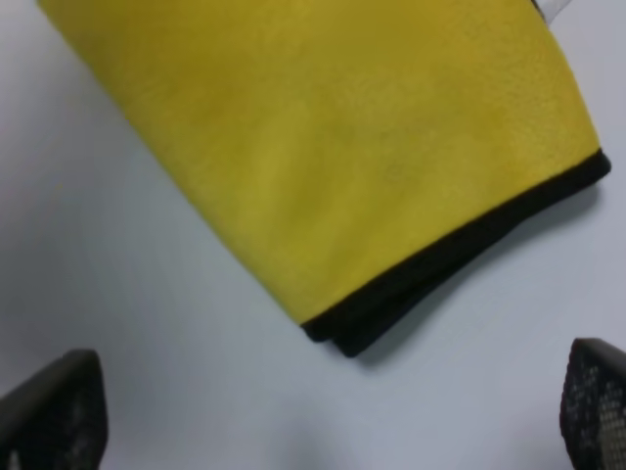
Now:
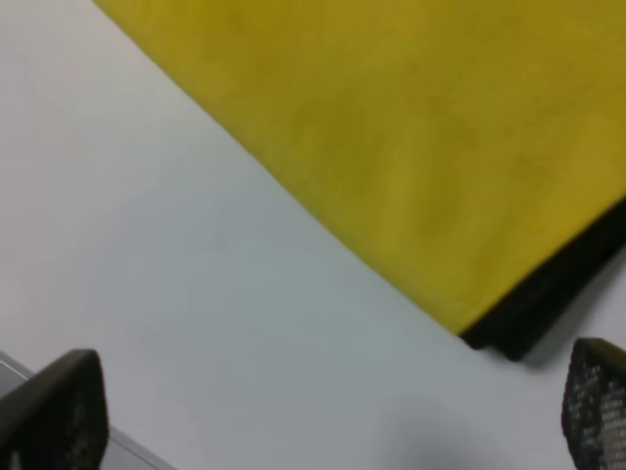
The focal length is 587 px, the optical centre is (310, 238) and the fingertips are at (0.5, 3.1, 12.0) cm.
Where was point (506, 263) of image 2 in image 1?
[357, 265]
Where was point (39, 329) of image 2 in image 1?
out of view
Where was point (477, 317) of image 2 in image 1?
[323, 311]
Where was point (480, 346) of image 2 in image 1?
[321, 339]
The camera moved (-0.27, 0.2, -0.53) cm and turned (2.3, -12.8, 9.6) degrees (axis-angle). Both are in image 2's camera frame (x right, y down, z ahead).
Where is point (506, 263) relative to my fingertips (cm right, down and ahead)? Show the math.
In image 1: (357, 265)
Lens distortion: small
With the camera's turn undone = (357, 265) rotated by (-2.3, 12.8, -9.6) degrees = (500, 270)
Shift in y = 270 - 263 = 7 px, too small to triangulate
Depth by eye ≈ 20.7 cm
Right of the camera = (x - centre x) × depth / focal length = (506 - 310) × 20.7 / 587 = 6.9 cm
Down from the camera = (y - centre y) × depth / focal length = (263 - 238) × 20.7 / 587 = 0.9 cm
From the fingertips = (right, down, depth) - fingertips = (6.9, 0.9, 20.7) - (0.5, 3.1, 12.0) = (6.4, -2.2, 8.7) cm
Between the fingers? no
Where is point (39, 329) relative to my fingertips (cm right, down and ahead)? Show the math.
In image 1: out of view, so can't triangulate
Depth by eye ≈ 28.4 cm
Right of the camera ≈ -12.9 cm
Down from the camera ≈ 4.3 cm
From the fingertips = (right, down, depth) - fingertips = (-12.9, 4.3, 28.4) - (0.5, 3.1, 12.0) = (-13.4, 1.2, 16.4) cm
Between the fingers? no
